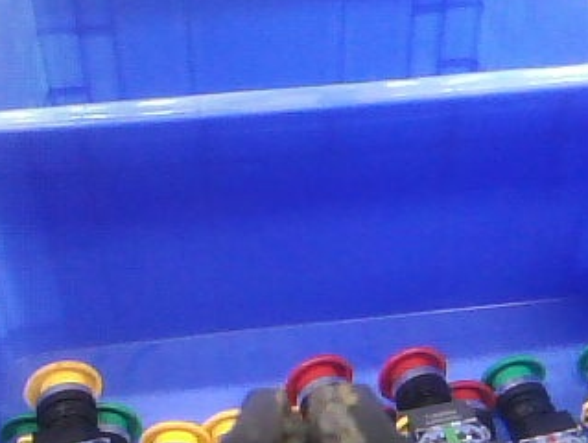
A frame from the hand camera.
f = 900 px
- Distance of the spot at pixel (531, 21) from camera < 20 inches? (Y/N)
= N
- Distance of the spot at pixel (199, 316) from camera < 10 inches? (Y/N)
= N
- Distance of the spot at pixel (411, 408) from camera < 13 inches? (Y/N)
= N
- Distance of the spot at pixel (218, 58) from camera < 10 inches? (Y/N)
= N
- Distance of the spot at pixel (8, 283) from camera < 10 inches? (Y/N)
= N
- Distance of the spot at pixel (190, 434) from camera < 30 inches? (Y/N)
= Y
